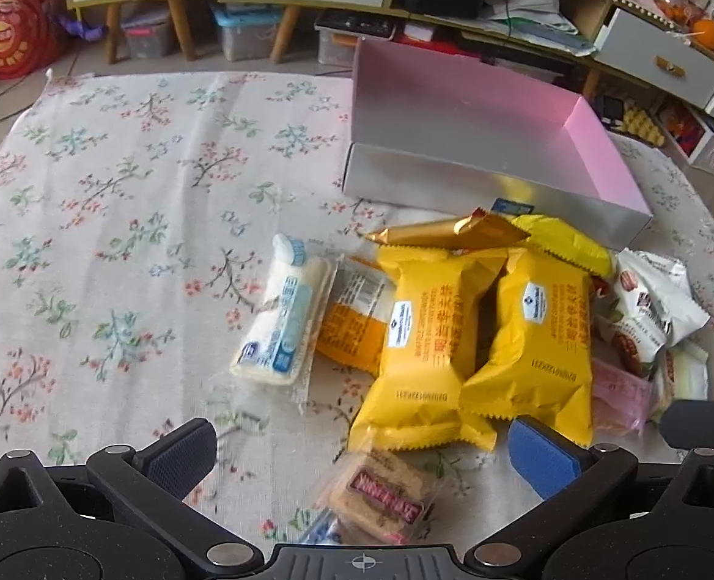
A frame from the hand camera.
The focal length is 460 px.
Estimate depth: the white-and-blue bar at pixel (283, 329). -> Approximately 227 millimetres.
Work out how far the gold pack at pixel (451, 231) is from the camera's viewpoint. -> 234 millimetres, roughly.
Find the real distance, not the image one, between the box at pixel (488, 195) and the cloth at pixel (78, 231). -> My estimate is 292 millimetres.
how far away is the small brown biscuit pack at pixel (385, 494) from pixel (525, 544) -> Approximately 142 millimetres.
